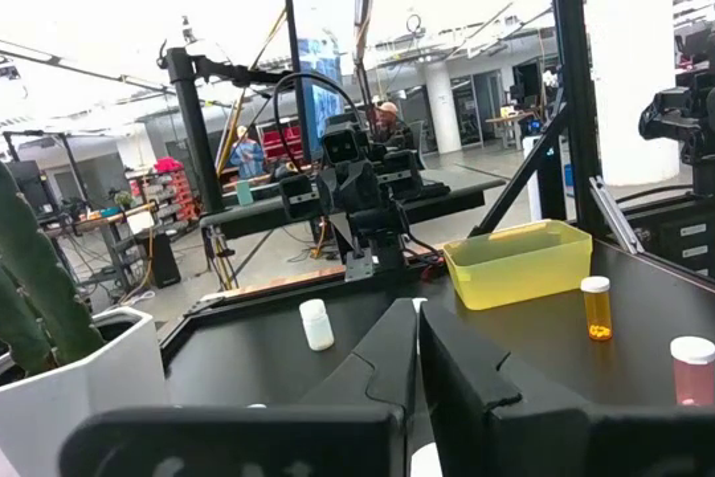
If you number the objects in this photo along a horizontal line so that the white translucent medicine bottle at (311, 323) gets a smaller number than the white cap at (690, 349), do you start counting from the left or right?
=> left
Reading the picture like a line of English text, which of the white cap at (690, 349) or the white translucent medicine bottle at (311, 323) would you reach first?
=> the white translucent medicine bottle
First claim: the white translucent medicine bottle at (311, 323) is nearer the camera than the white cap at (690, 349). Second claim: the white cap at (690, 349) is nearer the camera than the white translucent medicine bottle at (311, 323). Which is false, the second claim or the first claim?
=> the first claim
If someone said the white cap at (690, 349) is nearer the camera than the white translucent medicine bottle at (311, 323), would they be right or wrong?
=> right
